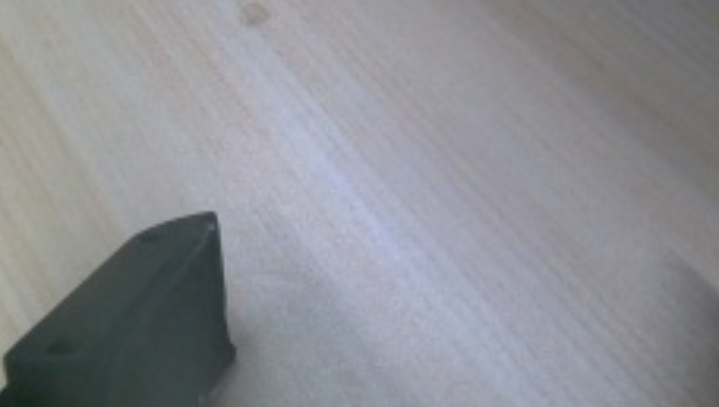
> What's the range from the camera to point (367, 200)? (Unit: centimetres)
11.8 cm
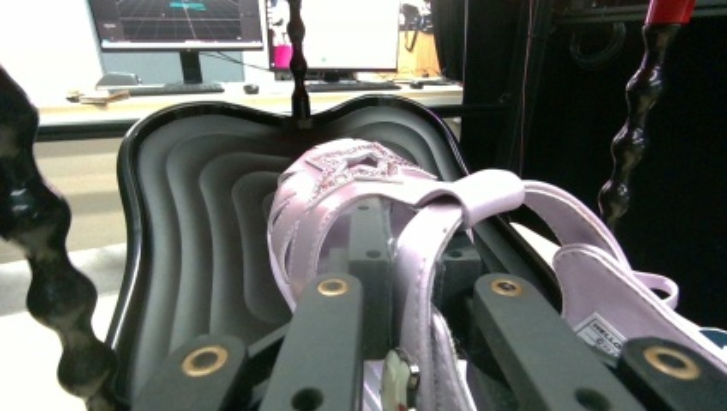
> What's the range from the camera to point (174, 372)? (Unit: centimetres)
5.3 cm
